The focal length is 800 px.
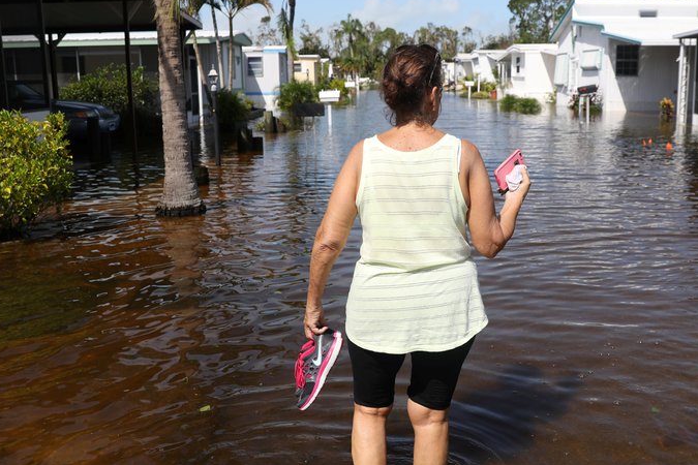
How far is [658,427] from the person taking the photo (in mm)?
4626

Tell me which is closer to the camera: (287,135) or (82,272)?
(82,272)

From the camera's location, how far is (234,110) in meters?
25.7

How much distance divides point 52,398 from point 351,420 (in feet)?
6.43

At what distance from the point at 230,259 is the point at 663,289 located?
4.51 m

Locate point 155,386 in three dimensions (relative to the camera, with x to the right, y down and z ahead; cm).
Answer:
(-128, 103, 537)

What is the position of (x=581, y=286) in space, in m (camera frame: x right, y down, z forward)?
(2.19, 0.51, 7.57)

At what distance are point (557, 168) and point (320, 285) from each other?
14.1 meters

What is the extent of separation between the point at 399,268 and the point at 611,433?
207 cm

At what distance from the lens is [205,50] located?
117 ft

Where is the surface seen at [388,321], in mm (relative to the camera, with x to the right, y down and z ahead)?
(160, 362, 3264)

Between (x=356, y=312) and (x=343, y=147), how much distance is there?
63.7ft

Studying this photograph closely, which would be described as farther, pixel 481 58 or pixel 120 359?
pixel 481 58

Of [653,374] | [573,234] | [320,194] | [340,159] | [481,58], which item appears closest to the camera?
[653,374]

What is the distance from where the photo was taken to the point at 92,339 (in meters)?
6.32

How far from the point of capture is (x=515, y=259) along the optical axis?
28.6 ft

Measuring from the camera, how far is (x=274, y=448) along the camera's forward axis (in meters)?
4.51

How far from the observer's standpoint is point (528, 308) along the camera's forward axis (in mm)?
6937

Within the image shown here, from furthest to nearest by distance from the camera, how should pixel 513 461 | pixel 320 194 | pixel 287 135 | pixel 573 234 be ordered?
pixel 287 135 > pixel 320 194 > pixel 573 234 > pixel 513 461

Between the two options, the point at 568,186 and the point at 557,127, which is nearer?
the point at 568,186

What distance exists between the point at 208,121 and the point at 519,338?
26225mm

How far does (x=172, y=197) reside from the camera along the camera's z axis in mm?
11670

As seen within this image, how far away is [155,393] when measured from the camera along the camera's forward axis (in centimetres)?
527
